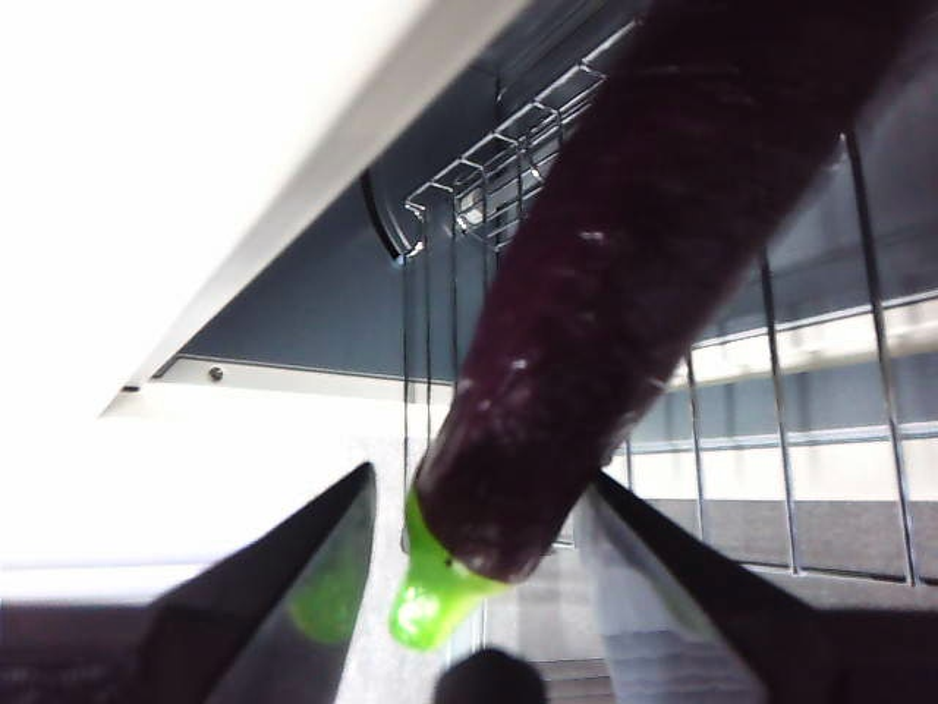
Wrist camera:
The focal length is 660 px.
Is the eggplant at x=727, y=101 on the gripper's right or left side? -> Right!
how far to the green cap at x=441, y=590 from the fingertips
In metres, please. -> Close to 0.024 metres.
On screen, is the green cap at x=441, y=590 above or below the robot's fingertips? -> The green cap at x=441, y=590 appears below the robot's fingertips in the image.
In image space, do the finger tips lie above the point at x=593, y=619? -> Yes.
